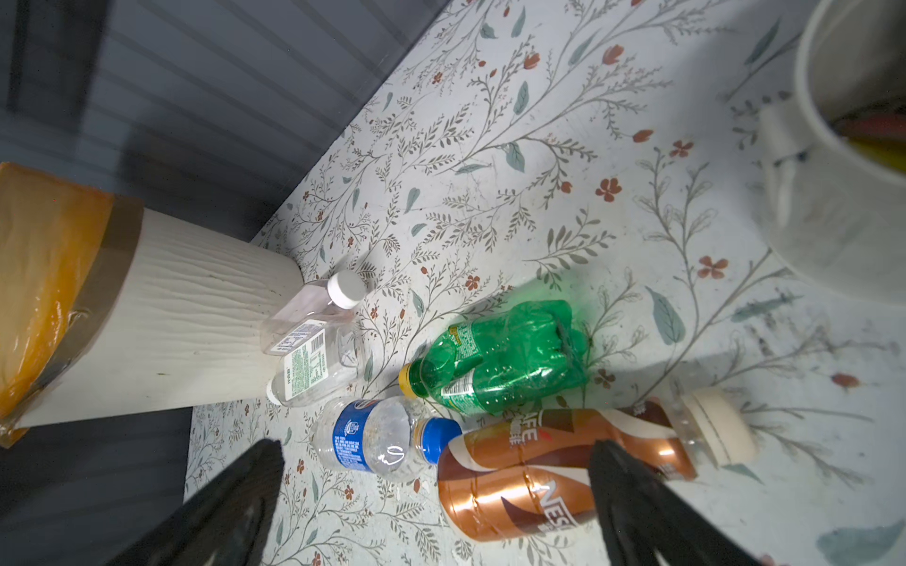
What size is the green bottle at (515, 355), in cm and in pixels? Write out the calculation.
Real span ≈ 15.5 cm
Opposite edges: (403, 392), (583, 334)
Span in pixels = √((583 - 403)² + (392 - 334)²) = 189 px
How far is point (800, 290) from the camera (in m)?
0.162
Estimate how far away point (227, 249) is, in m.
0.430
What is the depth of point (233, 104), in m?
0.468
